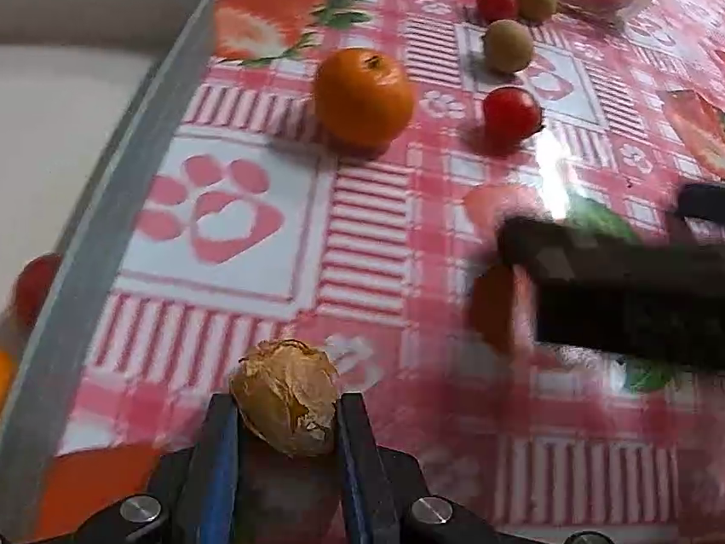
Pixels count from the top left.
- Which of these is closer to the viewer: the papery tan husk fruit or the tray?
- The papery tan husk fruit
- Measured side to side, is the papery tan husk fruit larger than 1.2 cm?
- Yep
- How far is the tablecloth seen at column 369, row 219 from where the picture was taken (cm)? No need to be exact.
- 17 cm
